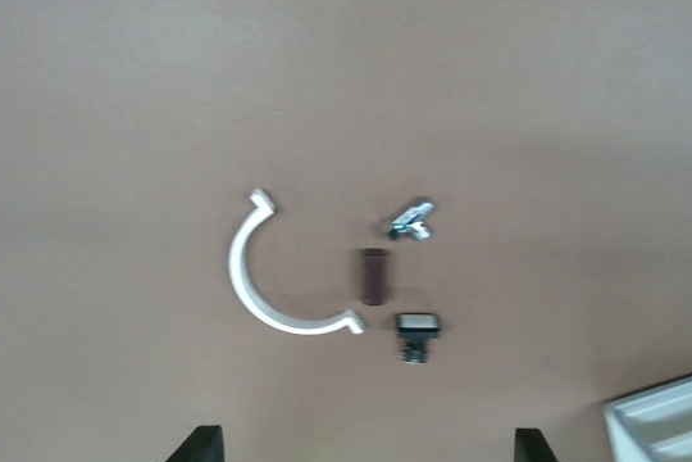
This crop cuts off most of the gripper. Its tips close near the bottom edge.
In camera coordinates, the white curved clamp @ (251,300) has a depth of 566 millimeters.
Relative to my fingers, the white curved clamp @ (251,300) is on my left.
